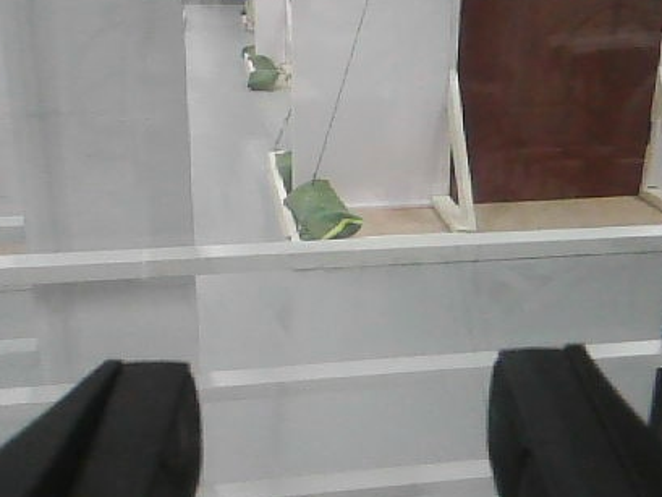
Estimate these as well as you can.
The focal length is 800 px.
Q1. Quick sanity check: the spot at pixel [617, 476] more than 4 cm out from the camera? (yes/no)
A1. yes

